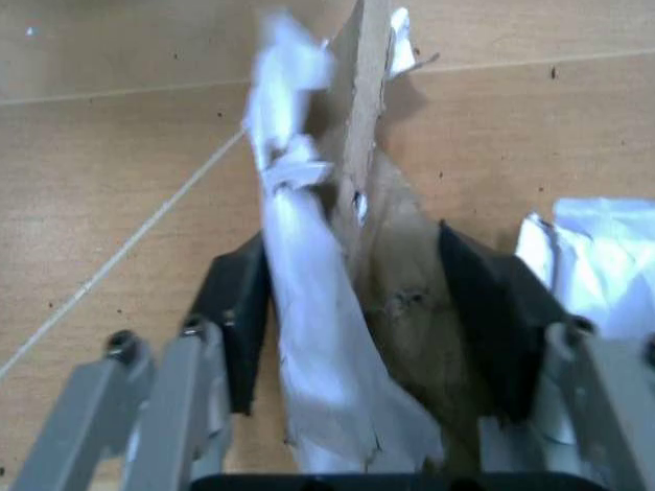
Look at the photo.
What is the true 3D distance from the spot at pixel x=403, y=209 to the brown paper scrap seen at x=394, y=276?
2.2 centimetres
Tell me how far it is between the spot at pixel x=179, y=75 and the spot at pixel x=283, y=239.
13.8 centimetres
How far is the brown paper scrap seen at x=394, y=276 from where the picture was taken?
11.6 centimetres
Of the spot at pixel x=187, y=133 and the spot at pixel x=546, y=173, which has the smaller depth?
The spot at pixel x=546, y=173
Length of the straight line joining the spot at pixel x=187, y=133 and the spot at pixel x=546, y=173?
17.5 centimetres
Tell me if the spot at pixel x=92, y=338 is farther away than the spot at pixel x=283, y=239.
Yep
What is the distance between the camera and the spot at pixel x=179, y=254?
15.1 centimetres
i need the depth for the spot at pixel x=179, y=75
19.4 centimetres
